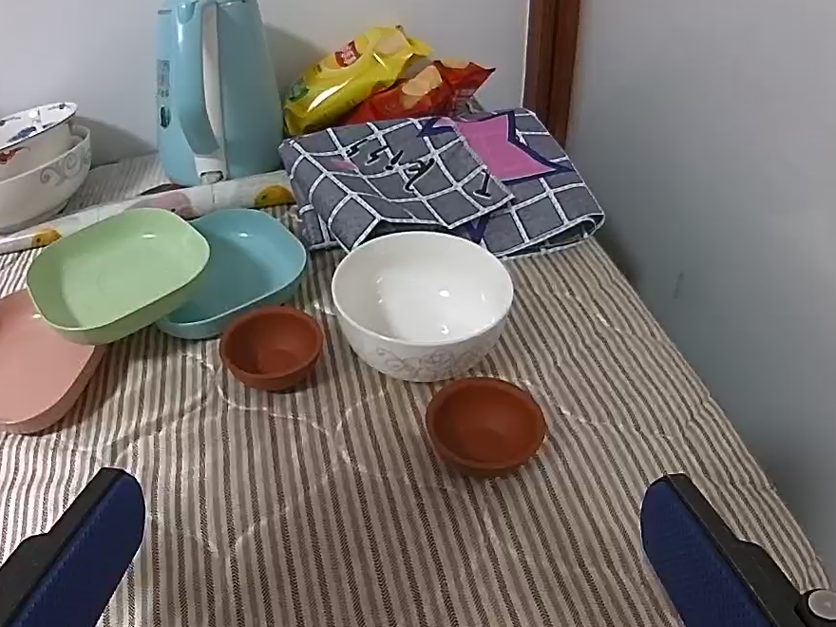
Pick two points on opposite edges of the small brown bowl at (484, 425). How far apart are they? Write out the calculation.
Physical size ~ 7.3 cm
Opposite edges: (426, 426), (545, 426)
Size in pixels = 545 - 426 = 119 px
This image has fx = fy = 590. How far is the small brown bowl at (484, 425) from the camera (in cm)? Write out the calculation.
Depth = focal length * physical size / size in pixels = 590 * 7.3 / 119 = 36.2 cm
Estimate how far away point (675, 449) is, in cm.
35.5
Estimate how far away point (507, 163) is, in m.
0.547
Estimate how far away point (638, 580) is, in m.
0.286
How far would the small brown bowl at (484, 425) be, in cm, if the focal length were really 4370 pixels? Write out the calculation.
Depth = focal length * physical size / size in pixels = 4370 * 7.3 / 119 = 268.1 cm
